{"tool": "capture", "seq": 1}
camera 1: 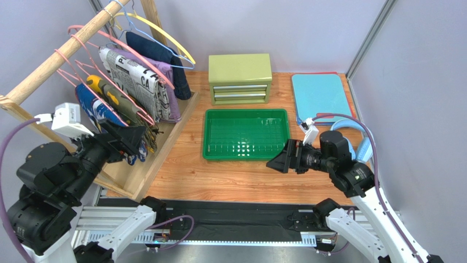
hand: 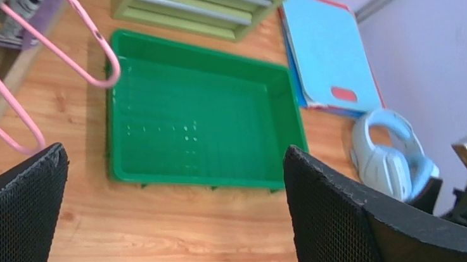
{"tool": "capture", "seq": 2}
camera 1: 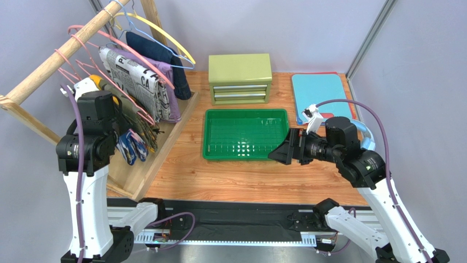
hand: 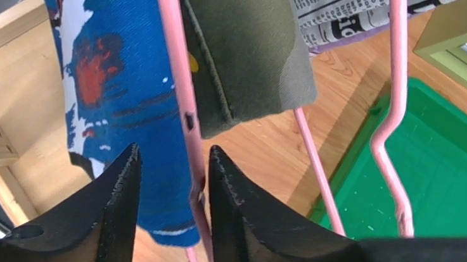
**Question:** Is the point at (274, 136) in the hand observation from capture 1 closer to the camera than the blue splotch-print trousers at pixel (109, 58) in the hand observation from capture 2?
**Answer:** No.

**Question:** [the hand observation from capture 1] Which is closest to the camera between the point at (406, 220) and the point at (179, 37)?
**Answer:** The point at (406, 220).

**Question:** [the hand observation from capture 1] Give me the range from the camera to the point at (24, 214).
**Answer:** Around 10.3 centimetres.

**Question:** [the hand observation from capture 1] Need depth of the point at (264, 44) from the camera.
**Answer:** Around 91.6 centimetres.

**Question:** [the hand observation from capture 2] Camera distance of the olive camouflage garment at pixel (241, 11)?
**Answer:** Around 18.5 centimetres.

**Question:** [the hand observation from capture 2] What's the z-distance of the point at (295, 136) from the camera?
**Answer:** Around 55.7 centimetres.

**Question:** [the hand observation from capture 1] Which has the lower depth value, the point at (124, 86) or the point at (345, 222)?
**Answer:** The point at (345, 222).

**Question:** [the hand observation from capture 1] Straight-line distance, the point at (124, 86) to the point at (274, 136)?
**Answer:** Around 31.4 centimetres.

